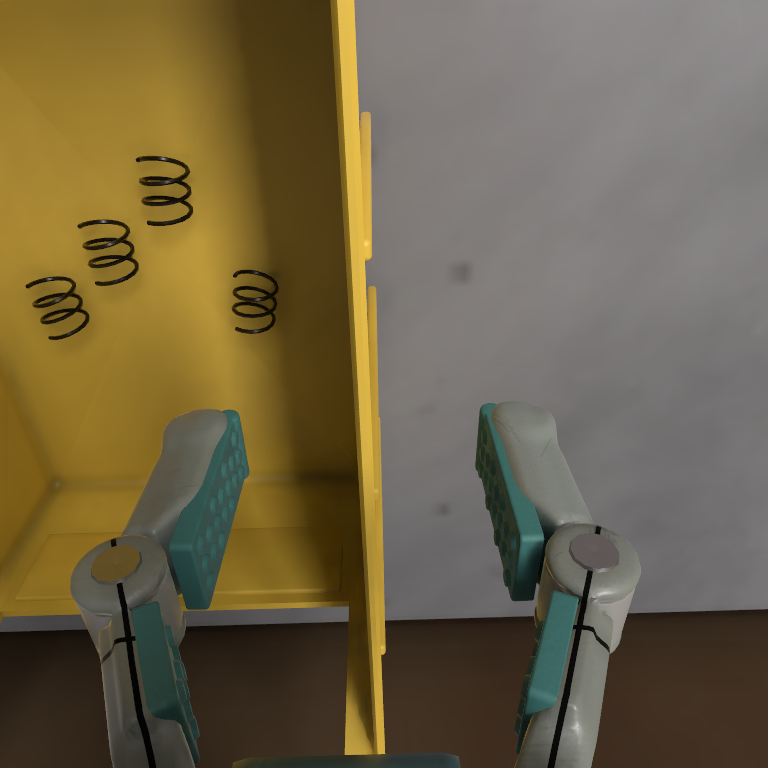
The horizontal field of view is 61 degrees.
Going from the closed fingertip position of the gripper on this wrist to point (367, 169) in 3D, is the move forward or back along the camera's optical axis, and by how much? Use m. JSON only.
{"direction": "forward", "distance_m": 0.027}

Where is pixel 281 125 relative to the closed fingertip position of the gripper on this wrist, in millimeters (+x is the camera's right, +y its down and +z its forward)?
(-28, -96, 85)

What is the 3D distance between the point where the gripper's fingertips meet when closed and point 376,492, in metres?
0.027

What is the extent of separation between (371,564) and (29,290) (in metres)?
0.173

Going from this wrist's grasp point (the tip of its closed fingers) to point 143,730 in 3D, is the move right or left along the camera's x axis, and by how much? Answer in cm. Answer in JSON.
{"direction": "left", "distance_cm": 2.3}

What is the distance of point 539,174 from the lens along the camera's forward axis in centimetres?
21.8

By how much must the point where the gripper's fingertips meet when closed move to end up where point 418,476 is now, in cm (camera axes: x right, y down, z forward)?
(2.0, 2.7, 17.4)

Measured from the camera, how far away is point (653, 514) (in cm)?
31.0

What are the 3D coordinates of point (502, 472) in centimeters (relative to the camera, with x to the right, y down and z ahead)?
(1.9, 1.4, 10.6)

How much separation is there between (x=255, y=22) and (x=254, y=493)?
0.587 feet

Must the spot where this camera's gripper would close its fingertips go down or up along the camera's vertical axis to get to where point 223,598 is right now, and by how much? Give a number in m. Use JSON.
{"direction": "down", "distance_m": 0.063}

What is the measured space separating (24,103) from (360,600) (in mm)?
197

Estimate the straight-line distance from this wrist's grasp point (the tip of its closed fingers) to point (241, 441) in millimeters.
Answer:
23

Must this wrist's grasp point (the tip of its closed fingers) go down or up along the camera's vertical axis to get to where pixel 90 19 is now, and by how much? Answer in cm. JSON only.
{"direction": "up", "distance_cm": 12.0}

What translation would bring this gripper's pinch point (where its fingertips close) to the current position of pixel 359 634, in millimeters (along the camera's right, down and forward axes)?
(-4, 72, 104)

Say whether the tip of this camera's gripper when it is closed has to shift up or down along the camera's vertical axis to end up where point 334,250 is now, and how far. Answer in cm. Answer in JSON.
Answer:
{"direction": "up", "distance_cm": 6.2}

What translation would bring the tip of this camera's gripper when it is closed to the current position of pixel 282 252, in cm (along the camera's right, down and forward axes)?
(-3.1, -6.1, 10.8)

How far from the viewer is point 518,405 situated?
11.9 centimetres

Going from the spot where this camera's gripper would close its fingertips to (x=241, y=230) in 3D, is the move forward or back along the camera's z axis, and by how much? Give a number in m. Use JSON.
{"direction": "forward", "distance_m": 0.104}

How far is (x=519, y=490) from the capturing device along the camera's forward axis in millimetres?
102
